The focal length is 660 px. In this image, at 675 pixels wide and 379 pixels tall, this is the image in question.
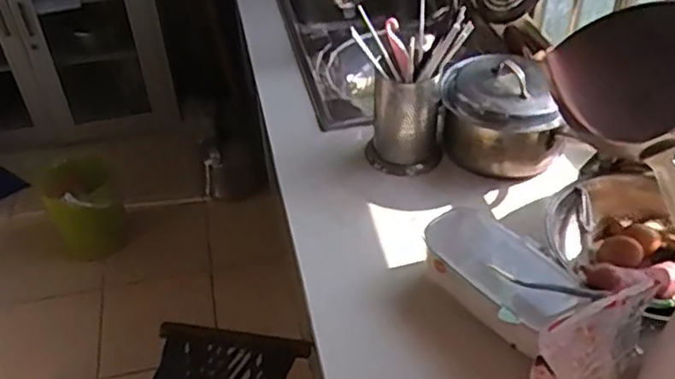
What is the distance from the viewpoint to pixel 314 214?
0.940 metres

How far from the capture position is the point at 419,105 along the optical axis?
3.262 feet

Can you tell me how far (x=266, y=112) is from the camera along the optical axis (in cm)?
112.2

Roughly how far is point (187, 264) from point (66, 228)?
0.345m

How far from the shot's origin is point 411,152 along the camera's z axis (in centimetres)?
103.3

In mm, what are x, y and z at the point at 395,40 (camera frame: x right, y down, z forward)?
(88, -227, 999)

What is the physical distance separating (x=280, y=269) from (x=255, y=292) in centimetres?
10.0

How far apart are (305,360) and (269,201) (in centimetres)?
77.9

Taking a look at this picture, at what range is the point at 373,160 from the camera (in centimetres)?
106.2

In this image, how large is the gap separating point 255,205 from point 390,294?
1.194 metres

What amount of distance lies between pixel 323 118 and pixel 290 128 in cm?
7.3

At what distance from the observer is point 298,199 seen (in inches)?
38.67

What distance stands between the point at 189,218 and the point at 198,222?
0.097ft

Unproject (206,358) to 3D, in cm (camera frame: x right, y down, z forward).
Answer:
(-26.2, 33.7, 131.5)

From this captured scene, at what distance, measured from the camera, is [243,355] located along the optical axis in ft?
4.311

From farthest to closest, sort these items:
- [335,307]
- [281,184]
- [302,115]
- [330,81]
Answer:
1. [330,81]
2. [302,115]
3. [281,184]
4. [335,307]

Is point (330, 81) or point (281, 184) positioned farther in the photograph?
point (330, 81)

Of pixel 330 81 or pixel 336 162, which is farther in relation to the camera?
pixel 330 81

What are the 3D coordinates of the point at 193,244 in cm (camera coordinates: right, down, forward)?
(-41.6, 15.9, 190.0)

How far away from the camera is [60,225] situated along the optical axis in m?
1.809

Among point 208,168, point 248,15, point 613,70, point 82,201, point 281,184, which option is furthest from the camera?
point 208,168

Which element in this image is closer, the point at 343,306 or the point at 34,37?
the point at 343,306

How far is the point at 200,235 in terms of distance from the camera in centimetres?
192.7
